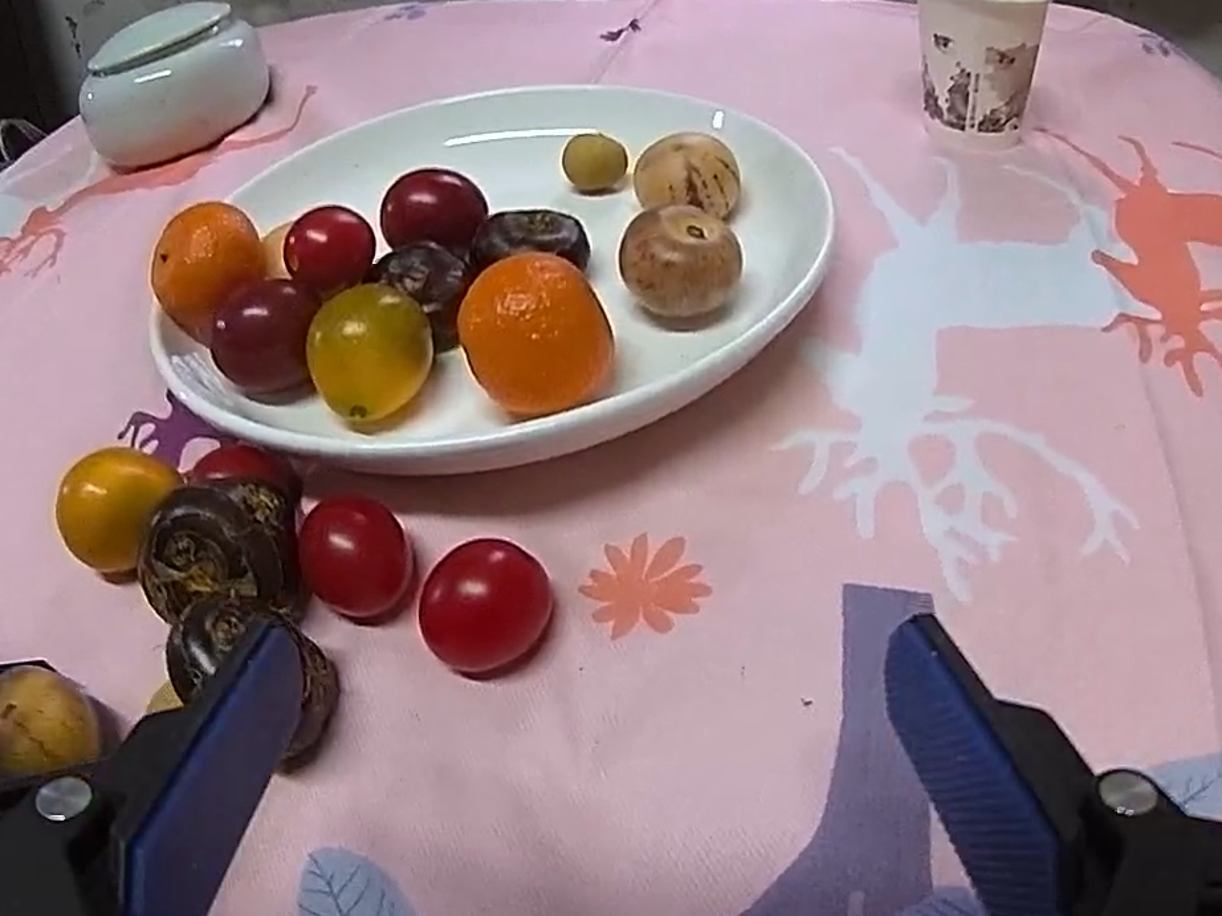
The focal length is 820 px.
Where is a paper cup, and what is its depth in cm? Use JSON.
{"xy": [980, 17], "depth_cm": 31.5}
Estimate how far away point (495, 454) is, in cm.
20.4
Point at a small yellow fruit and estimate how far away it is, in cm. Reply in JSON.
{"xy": [29, 724], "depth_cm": 15.2}
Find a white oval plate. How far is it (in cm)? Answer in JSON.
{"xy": [509, 138], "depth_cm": 37.8}
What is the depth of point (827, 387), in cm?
25.2
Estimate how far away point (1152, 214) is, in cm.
29.5
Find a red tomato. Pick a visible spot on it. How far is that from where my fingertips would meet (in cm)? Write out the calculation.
Where the fingertips would meet: pixel (604, 634), depth ≈ 12.9 cm
Red tomato: pixel (487, 598), depth ≈ 18.1 cm
Ahead = object depth - fingertip depth = 18.1 - 12.9 = 5.2 cm
Right of the fingertips ≈ -2.6 cm
Down from the fingertips ≈ 0.6 cm
Straight-line distance = sqrt(ahead^2 + right^2 + down^2) = sqrt(5.2^2 + (-2.6)^2 + 0.6^2) = 5.8 cm
